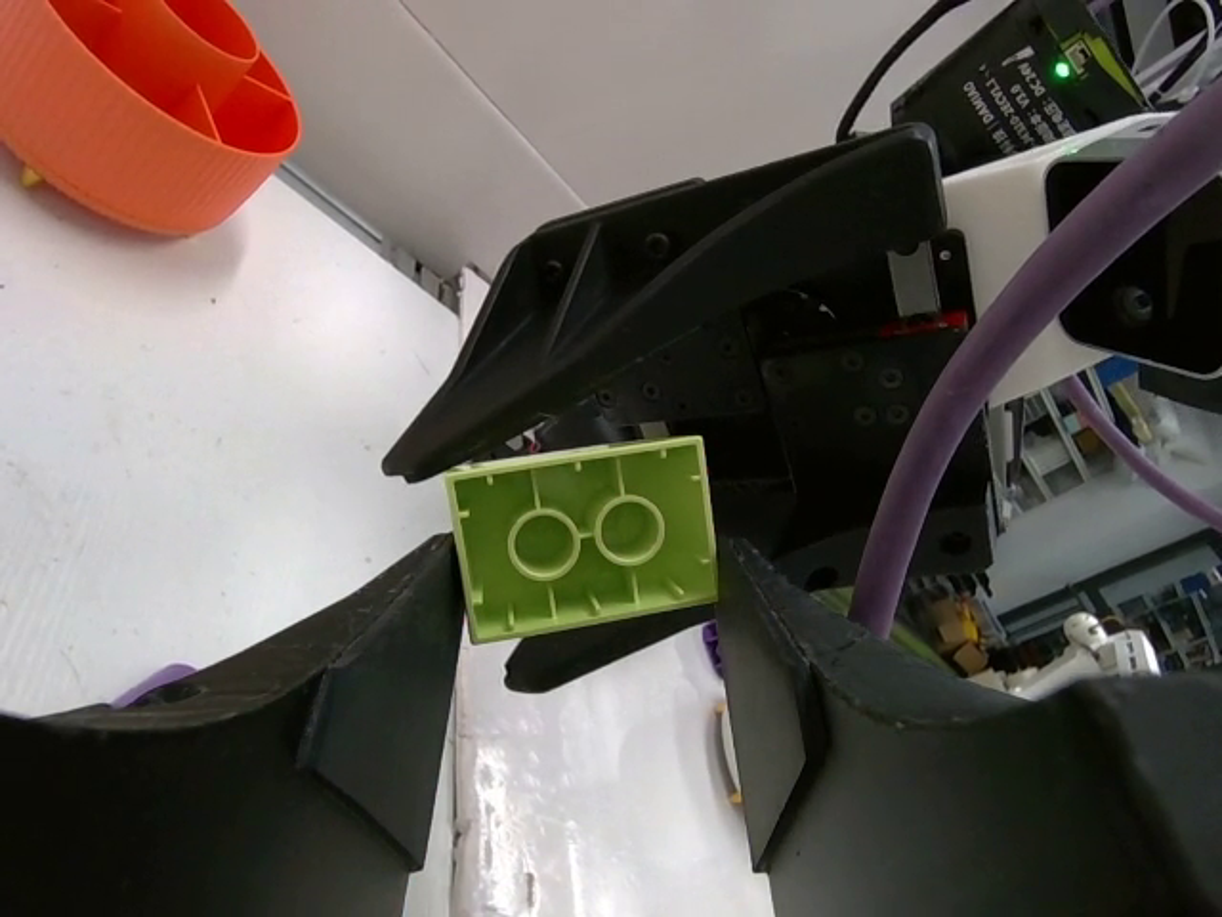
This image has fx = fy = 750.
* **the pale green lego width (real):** 3.1 cm
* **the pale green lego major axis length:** 4.8 cm
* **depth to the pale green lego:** 13.7 cm
